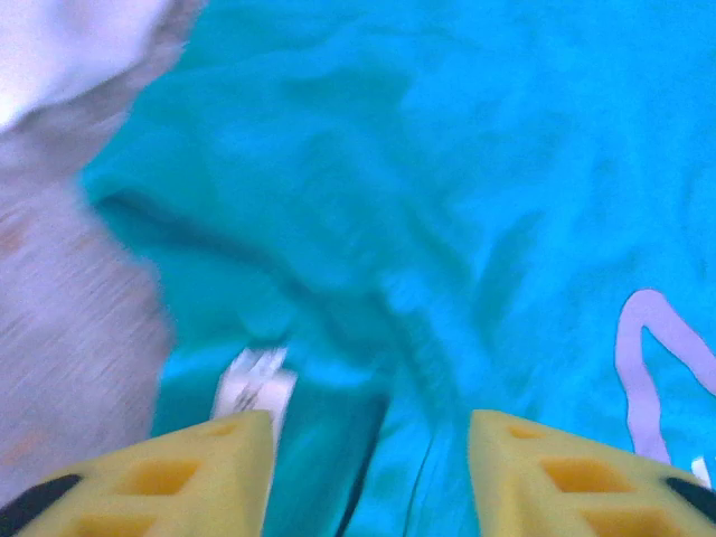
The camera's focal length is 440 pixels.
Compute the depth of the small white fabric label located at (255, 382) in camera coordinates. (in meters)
about 0.10 meters

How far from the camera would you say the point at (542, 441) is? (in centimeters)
about 7 centimeters

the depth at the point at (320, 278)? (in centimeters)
about 11 centimeters

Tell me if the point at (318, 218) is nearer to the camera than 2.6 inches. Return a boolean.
false

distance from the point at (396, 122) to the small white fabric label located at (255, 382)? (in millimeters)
about 74 millimeters

